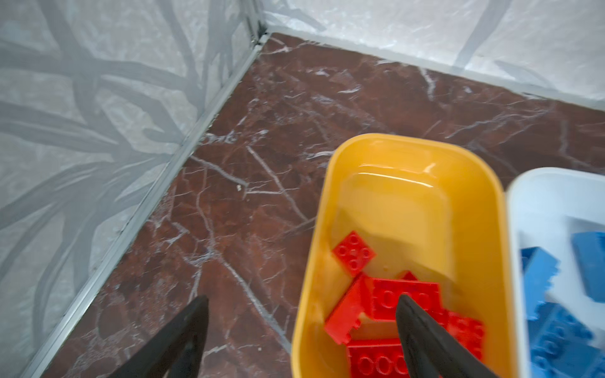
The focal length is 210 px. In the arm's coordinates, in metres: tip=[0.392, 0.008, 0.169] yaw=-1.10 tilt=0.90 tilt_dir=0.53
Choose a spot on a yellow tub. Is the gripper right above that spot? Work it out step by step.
Yellow tub: at (392, 202)
Where the gripper would land: (307, 301)
Gap right in the image ≈ 0.106 m
Gap up in the image ≈ 0.100 m
Image right, in the arm's axes = (cos(yaw), sin(yaw)) = (cos(-1.10), sin(-1.10)) = (0.454, -0.891)
Image up, in the arm's axes = (-sin(yaw), cos(yaw)) = (0.891, 0.454)
Move = gap right × image right + gap up × image up = 0.106 × (0.454, -0.891) + 0.100 × (0.891, 0.454) = (0.137, -0.049) m
Goal = tip + move = (0.392, 0.008) + (0.137, -0.049) = (0.529, -0.041) m
Length of the move = √(0.137² + (-0.049)²) = 0.145 m
Lined up (within 0.02 m)? 0.145 ≥ 0.02, so no
